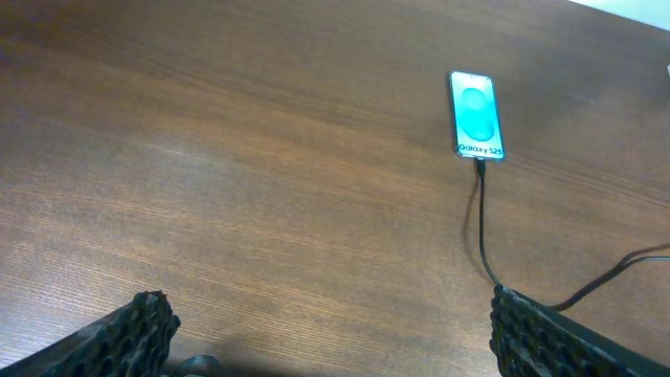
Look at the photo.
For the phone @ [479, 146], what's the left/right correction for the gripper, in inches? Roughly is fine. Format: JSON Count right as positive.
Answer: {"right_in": 8}
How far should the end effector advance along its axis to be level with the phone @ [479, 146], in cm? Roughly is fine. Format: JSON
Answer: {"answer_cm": 38}
